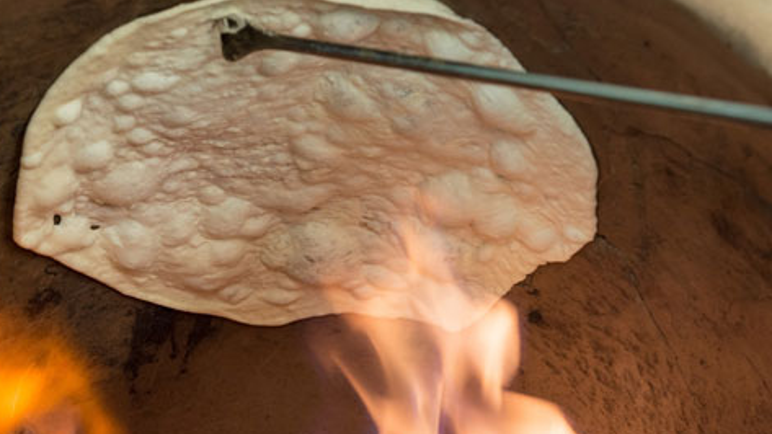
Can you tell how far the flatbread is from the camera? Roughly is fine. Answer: 742 mm
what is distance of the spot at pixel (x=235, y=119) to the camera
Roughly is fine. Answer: 723 mm
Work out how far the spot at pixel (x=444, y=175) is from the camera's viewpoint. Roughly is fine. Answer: 734 mm
